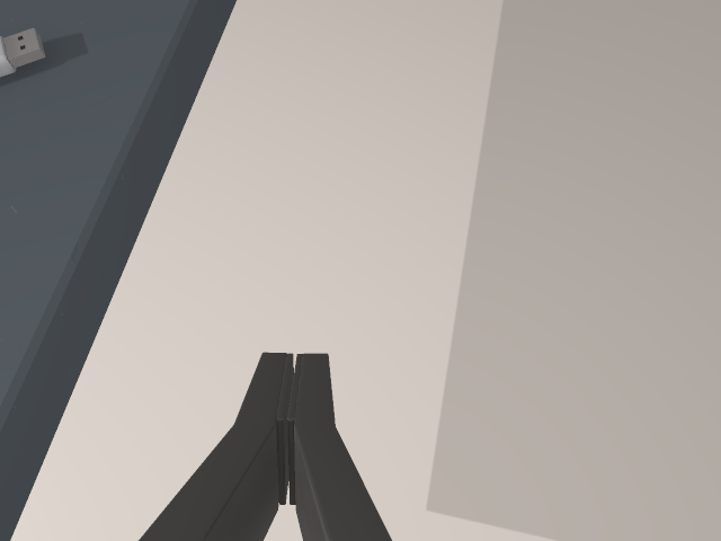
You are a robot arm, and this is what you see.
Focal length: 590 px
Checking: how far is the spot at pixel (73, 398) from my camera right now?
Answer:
About 79.3cm.
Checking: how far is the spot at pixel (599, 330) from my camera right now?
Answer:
About 80.3cm.
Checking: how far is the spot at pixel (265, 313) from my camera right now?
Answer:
About 83.5cm.
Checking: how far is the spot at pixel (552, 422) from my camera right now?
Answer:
About 75.4cm.
